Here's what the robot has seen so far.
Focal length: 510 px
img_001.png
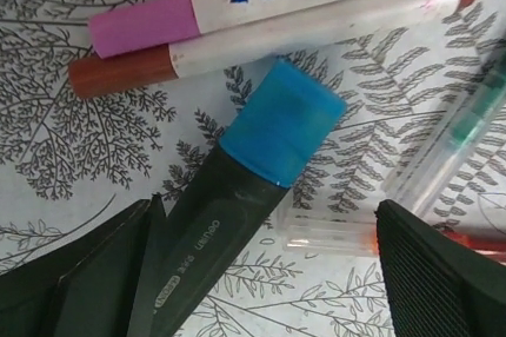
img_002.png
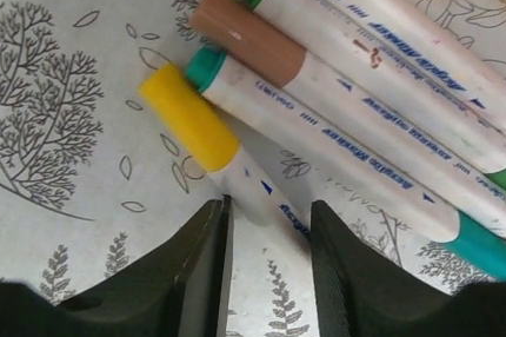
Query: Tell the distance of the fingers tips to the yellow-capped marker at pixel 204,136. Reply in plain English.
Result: Distance from the fingertips to the yellow-capped marker at pixel 204,136: 3.0 cm.
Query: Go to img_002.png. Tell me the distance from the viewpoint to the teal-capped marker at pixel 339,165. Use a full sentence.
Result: The teal-capped marker at pixel 339,165 has a depth from the camera of 14.2 cm.
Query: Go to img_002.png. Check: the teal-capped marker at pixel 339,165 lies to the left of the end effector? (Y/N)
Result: N
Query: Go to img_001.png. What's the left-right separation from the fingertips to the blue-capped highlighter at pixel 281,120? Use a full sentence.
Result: In the left-right direction, the blue-capped highlighter at pixel 281,120 is displaced from the claw by 0.4 cm right.
